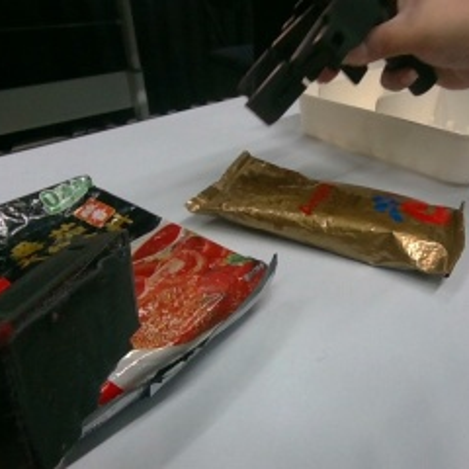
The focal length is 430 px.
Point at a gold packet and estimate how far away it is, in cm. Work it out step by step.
Position in the image: (329, 210)
Edges: (213, 185), (461, 248)
Apparent size = sqrt((461 - 213)^2 + (248 - 185)^2) = 256 px
Real size ≈ 19.1 cm
Depth = focal length * real size / apparent size = 430 * 19.1 / 256 = 32.1 cm
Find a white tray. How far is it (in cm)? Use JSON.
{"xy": [432, 137], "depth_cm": 38.2}
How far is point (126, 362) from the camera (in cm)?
17.4
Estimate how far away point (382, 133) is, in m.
0.417
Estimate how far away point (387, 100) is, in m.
0.431
